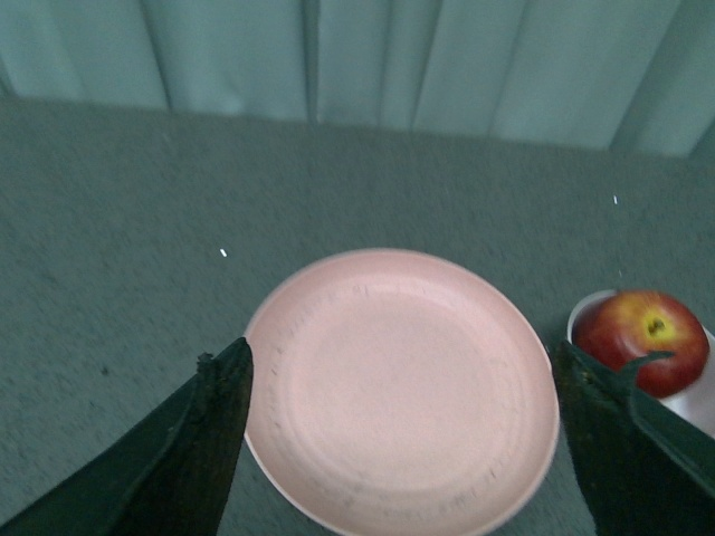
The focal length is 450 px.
To centre the apple in the frame, would a right or left pan of the camera help?
Answer:
right
If air were blown at the bowl at (694, 402) from the photo's middle outward, which way would the bowl at (694, 402) be pushed, left or right?
Answer:
right
If the apple switched sides relative to the gripper, would it end up on the camera's left?
Answer:
yes
